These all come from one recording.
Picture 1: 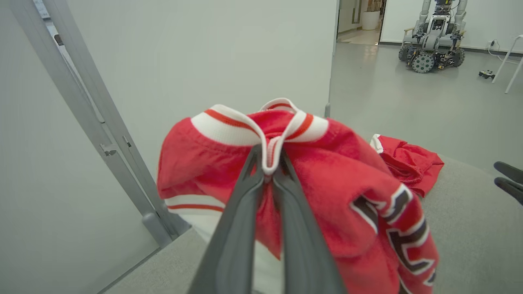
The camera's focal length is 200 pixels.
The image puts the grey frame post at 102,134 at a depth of 46.0 cm.
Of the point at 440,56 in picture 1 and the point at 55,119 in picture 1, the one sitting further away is the point at 440,56 in picture 1.
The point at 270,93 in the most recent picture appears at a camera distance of 77.7 cm.
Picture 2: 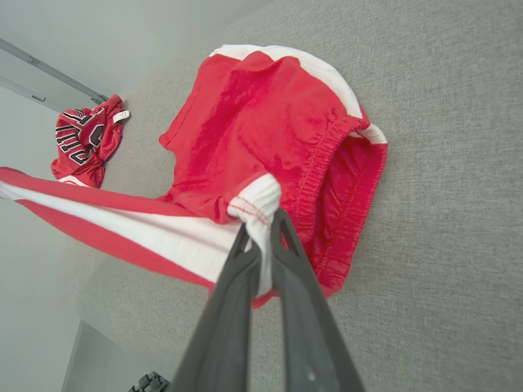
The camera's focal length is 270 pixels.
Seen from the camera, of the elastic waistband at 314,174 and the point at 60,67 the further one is the point at 60,67.
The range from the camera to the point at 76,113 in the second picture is 48.0 cm.
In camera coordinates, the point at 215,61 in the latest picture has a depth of 33.0 cm.
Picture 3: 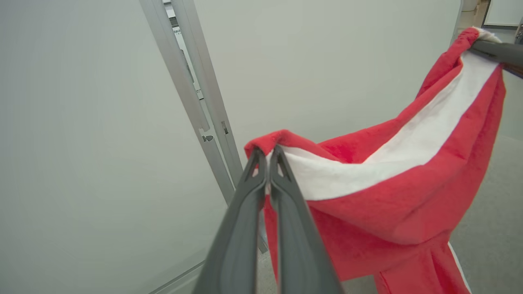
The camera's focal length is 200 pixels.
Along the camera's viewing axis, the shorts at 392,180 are 14.0 cm out.
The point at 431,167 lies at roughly 15.3 cm from the camera.
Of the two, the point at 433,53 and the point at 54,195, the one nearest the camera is the point at 54,195.
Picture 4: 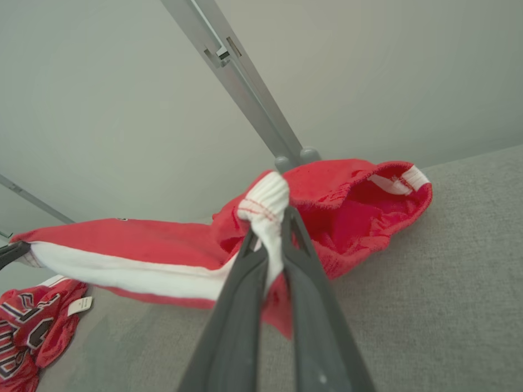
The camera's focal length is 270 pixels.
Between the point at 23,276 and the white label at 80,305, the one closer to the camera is the white label at 80,305.
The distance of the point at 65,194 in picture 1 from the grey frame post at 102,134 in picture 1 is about 16.1 cm.
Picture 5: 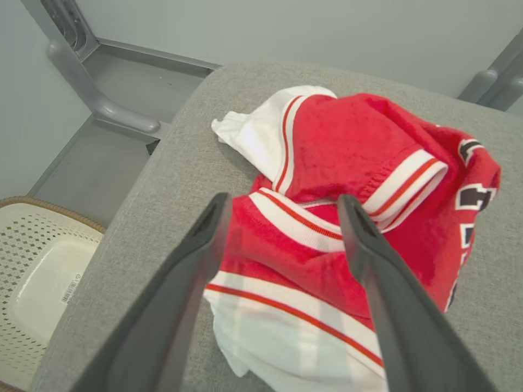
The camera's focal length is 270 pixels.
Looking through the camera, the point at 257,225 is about 15.6 cm away.
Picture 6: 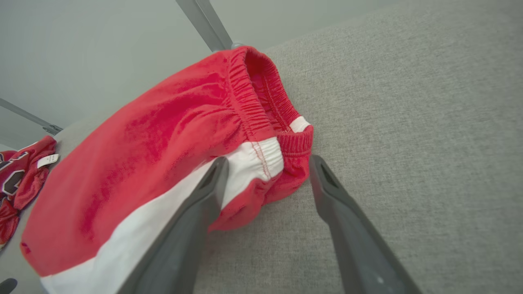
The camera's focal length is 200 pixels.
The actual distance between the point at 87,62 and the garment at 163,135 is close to 76.3 cm.
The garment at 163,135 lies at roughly 12.9 cm from the camera.
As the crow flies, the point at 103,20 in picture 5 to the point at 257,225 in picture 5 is 78.7 cm.
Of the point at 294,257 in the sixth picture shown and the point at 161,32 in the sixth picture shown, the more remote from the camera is the point at 161,32 in the sixth picture shown.
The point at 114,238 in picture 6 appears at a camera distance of 9.5 cm.
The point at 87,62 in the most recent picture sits 63.5 cm from the camera.
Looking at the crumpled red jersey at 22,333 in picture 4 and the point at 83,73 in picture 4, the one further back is the point at 83,73 in picture 4.
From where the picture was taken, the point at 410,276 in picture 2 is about 16.9 cm away.
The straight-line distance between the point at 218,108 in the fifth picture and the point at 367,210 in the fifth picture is 20.4 cm.
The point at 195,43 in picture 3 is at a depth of 36.0 cm.
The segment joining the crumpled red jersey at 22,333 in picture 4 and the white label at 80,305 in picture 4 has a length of 7.4 cm.
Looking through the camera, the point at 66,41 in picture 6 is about 57.0 cm away.
